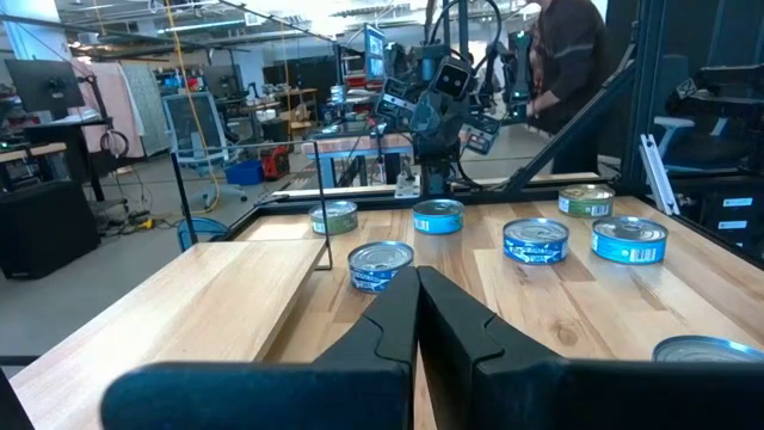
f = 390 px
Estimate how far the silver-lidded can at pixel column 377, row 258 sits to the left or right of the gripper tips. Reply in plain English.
The side offset from the fingertips to the silver-lidded can at pixel column 377, row 258 works out to 20 mm to the left.
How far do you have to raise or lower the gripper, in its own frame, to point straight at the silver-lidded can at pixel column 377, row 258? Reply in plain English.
In the gripper frame, the vertical correction needed to align with the silver-lidded can at pixel column 377, row 258 is 162 mm down.
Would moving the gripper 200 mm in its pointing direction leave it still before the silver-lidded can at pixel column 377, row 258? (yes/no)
Yes.
